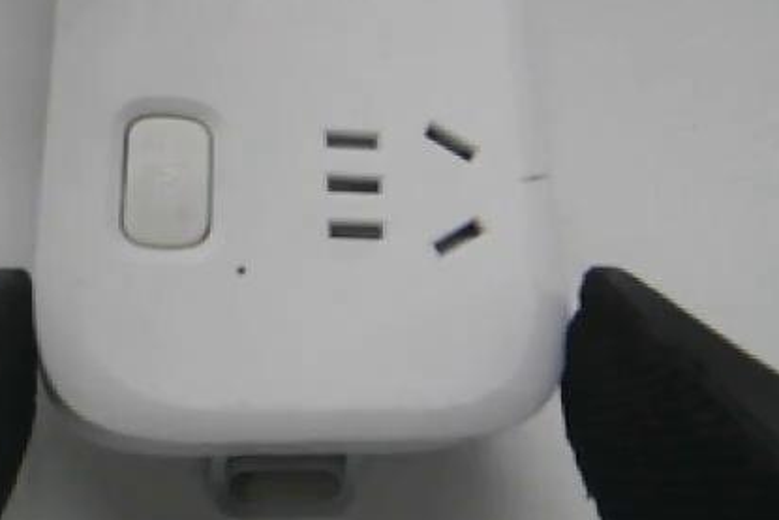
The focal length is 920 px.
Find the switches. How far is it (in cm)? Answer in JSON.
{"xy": [168, 179], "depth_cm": 10.8}
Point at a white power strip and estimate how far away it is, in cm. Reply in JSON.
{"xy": [303, 94], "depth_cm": 11.4}
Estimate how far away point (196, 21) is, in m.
0.12
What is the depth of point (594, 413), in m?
0.11
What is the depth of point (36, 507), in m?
0.13
